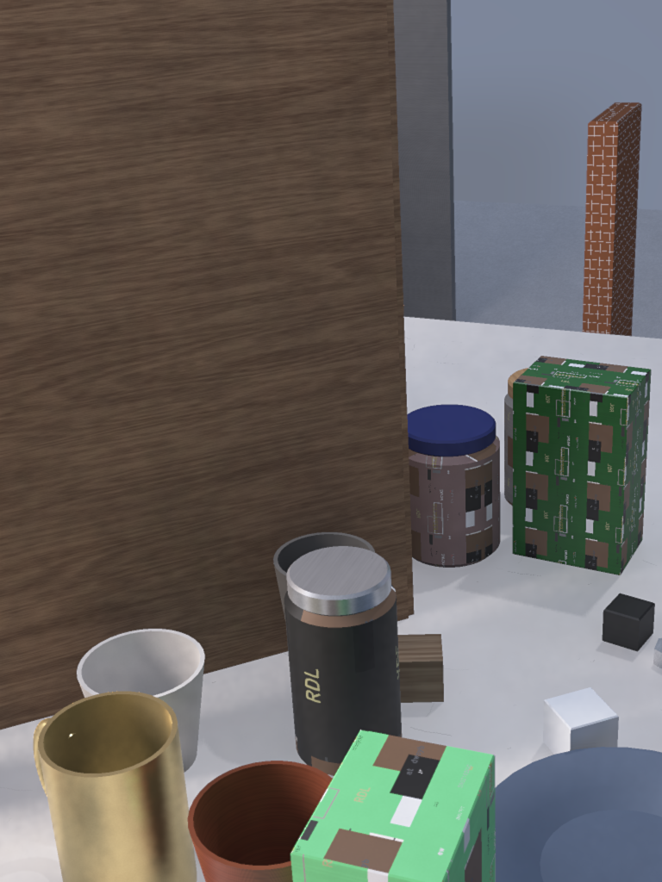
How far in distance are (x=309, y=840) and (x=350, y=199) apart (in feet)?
1.500

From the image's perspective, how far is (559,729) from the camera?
0.823m

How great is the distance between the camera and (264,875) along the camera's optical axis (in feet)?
2.085

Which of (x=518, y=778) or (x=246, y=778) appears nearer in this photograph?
(x=246, y=778)

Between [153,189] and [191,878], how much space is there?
42.5 centimetres

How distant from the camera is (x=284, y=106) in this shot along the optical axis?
81.4 cm

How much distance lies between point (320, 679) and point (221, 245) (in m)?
0.291

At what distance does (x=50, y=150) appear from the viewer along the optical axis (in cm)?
76.7

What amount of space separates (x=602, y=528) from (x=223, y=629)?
32.8 cm

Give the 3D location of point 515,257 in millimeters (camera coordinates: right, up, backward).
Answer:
(678, 675, -4615)

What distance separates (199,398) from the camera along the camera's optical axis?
86.6cm

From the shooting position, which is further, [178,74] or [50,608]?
[50,608]

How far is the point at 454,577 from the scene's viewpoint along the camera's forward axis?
1.060 metres

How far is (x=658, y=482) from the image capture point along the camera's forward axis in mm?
1200

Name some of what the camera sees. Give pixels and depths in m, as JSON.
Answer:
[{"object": "mug", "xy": [121, 804], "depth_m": 0.681}, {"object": "jar", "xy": [341, 652], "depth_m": 0.784}]

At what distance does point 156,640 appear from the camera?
869mm

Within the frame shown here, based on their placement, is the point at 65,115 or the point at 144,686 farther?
the point at 144,686

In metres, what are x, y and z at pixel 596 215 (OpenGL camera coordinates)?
(0.507, 0.430, -2.389)
